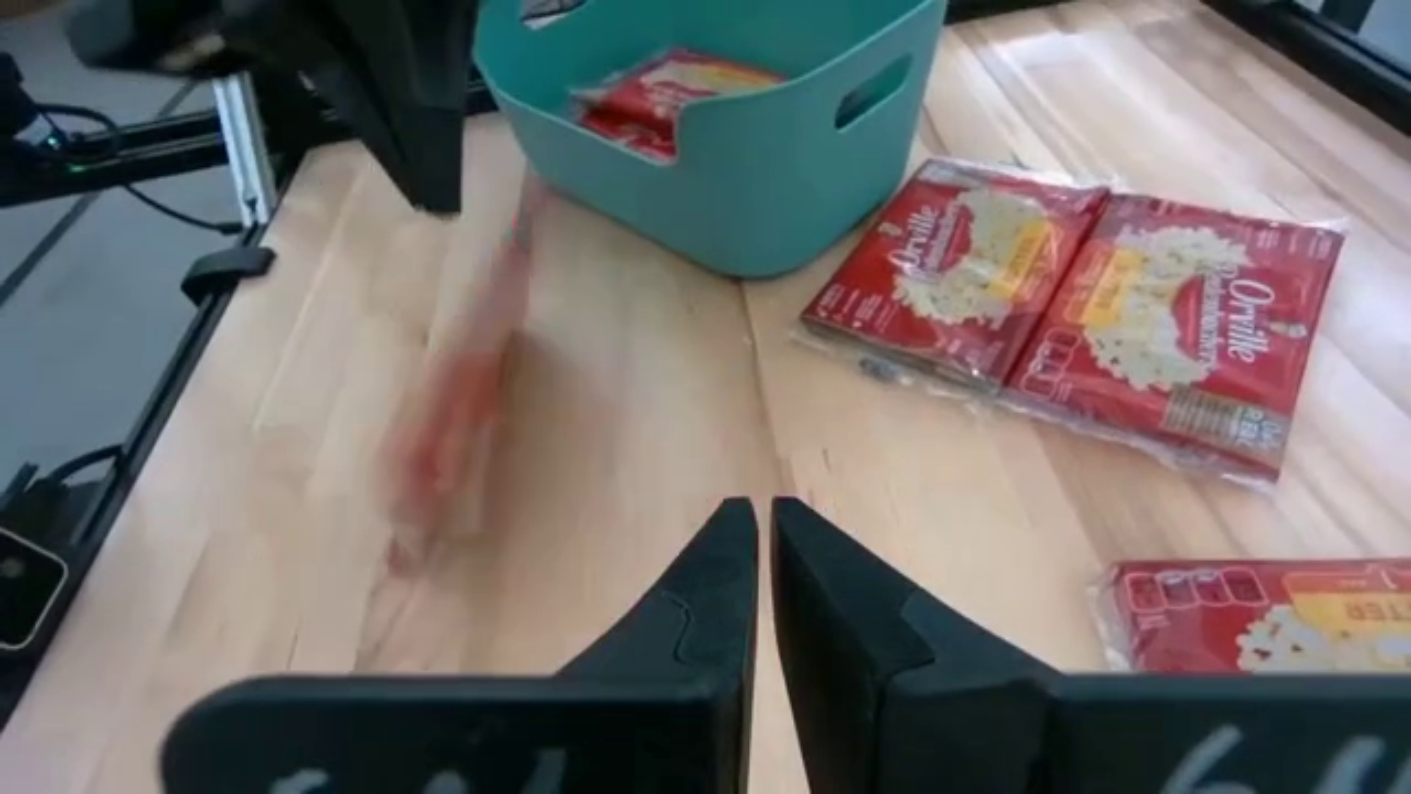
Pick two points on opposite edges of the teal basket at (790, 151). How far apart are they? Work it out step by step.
True span ≈ 24.2 cm
Edges: (516, 138), (911, 138)
Span in the image = 911 - 516 = 395 px
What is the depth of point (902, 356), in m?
0.336
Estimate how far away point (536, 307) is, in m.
0.415
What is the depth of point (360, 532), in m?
0.328
